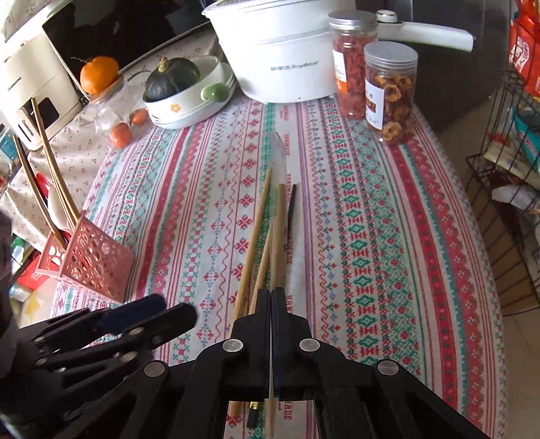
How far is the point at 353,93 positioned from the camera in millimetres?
277

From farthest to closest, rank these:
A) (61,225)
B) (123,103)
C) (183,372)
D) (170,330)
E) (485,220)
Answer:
(123,103) > (485,220) > (61,225) > (170,330) > (183,372)

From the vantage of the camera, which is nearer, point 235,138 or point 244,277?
point 244,277

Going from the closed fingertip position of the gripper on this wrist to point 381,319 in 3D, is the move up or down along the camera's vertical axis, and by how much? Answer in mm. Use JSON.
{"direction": "down", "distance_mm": 42}

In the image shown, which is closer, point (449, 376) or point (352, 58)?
point (449, 376)

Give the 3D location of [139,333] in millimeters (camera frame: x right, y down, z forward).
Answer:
(-68, 55, 108)

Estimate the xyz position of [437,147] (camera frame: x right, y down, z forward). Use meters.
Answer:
(0.217, -0.104, 0.260)

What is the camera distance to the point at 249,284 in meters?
0.236

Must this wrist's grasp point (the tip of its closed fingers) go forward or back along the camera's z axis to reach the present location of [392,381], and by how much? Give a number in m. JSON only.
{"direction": "back", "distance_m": 0.070}

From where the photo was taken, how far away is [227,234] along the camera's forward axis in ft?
0.895

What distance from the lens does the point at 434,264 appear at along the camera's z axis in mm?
195

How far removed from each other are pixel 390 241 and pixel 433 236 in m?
0.046

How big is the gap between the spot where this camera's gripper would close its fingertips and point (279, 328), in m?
0.040

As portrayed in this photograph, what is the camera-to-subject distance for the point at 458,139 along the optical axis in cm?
57.1

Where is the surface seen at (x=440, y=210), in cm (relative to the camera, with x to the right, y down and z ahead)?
(17.9, -1.8, 21.9)

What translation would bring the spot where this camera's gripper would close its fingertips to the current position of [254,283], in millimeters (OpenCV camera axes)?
(-17, 18, 108)

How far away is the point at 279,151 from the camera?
316 millimetres

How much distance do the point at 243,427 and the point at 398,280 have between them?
19.2cm

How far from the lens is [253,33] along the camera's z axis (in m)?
0.249

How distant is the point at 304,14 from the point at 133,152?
1.252 ft

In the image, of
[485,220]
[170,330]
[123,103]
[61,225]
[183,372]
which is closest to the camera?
[183,372]

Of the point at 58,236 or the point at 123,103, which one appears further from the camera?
the point at 123,103

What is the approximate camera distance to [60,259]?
226 millimetres

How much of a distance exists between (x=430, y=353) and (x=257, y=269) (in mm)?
182

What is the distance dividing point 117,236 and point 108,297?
10.8 centimetres

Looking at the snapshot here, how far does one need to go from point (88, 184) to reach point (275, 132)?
0.623m

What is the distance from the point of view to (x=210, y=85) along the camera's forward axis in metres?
0.337
